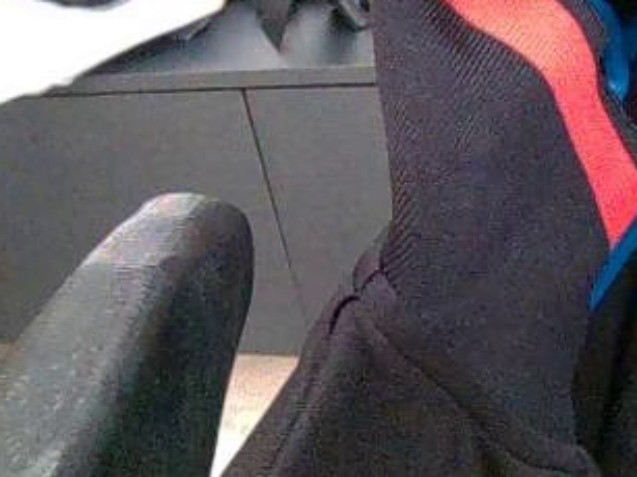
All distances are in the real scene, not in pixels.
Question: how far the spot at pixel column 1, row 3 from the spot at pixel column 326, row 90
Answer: From the spot at pixel column 1, row 3 to the spot at pixel column 326, row 90 it is 35.8 centimeters.

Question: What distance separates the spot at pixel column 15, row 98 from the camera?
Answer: The z-distance from the camera to the spot at pixel column 15, row 98 is 77.4 centimeters.

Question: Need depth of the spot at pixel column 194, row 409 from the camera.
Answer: The spot at pixel column 194, row 409 lies at roughly 8.1 centimeters from the camera.

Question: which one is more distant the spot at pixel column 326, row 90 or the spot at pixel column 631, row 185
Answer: Comparing the spot at pixel column 326, row 90 with the spot at pixel column 631, row 185, the object at greater depth is the spot at pixel column 326, row 90.

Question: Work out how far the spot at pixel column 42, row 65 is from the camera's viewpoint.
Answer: In camera coordinates, the spot at pixel column 42, row 65 has a depth of 73.0 centimeters.

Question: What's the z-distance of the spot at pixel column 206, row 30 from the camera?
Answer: Relative to the camera, the spot at pixel column 206, row 30 sits at a depth of 77.4 centimeters.

